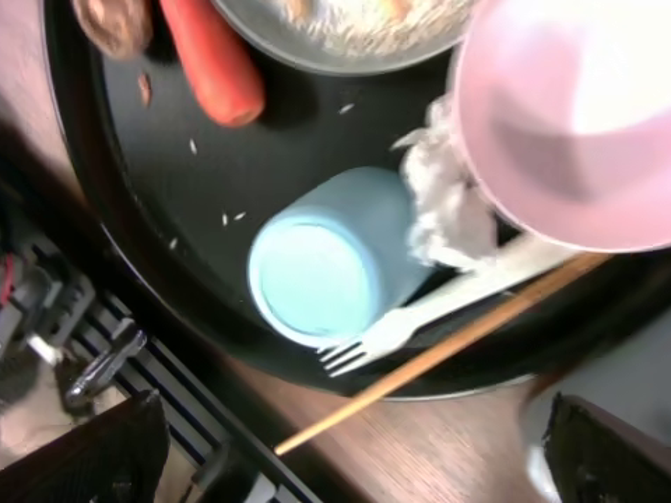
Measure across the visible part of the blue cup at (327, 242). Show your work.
Real span ≈ 5.5 cm
Endpoints: (296, 199), (380, 316)
Span in the image = sqrt((380 - 296)^2 + (316 - 199)^2) = 144 px
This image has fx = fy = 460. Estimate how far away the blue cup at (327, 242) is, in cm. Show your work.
Depth = focal length * real span / span in the image = 460 * 5.5 / 144 = 17.6 cm
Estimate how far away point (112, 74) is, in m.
0.271
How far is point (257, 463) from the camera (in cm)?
29.2
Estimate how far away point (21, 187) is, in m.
0.298
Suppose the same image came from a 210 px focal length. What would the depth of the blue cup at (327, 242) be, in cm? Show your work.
Depth = focal length * real span / span in the image = 210 * 5.5 / 144 = 8.0 cm
